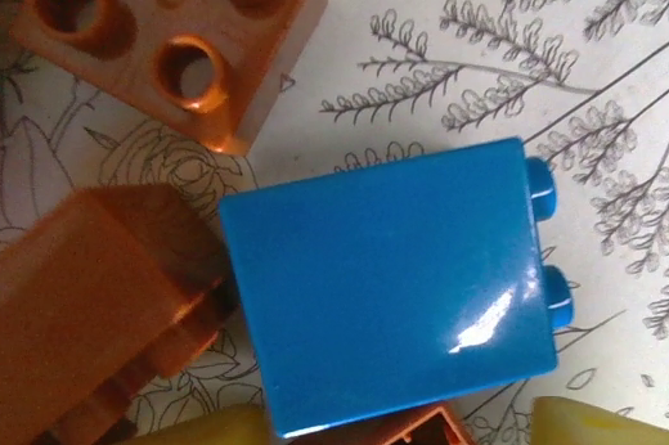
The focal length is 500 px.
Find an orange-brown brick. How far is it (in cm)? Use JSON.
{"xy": [111, 293], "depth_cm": 6.0}
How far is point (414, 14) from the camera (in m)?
0.089
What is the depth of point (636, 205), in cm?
9.7
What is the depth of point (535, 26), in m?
0.091
